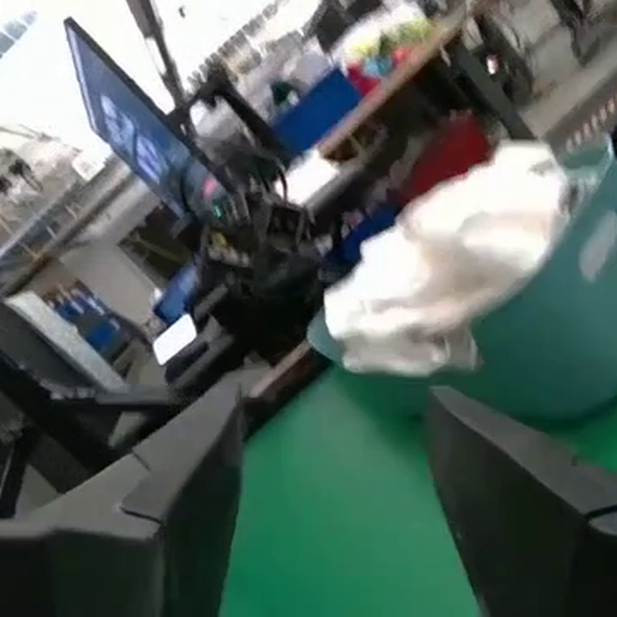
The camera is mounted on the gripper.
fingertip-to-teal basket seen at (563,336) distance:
28.7 cm.
